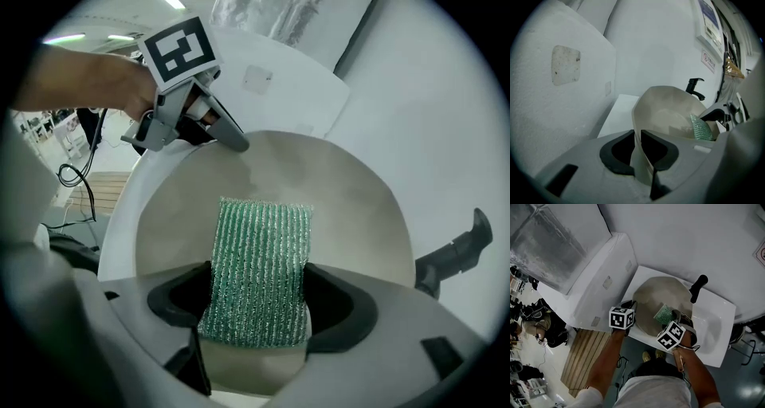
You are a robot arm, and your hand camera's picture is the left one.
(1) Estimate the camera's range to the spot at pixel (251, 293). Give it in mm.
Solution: 69 millimeters
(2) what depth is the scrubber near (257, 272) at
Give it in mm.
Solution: 75 millimeters
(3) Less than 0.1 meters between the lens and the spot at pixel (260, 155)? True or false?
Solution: False
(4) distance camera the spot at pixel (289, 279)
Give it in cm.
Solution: 7.2 centimeters
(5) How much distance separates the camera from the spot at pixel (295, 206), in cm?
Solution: 9.7 centimeters
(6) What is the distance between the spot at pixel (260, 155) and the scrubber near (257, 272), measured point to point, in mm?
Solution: 178 millimeters
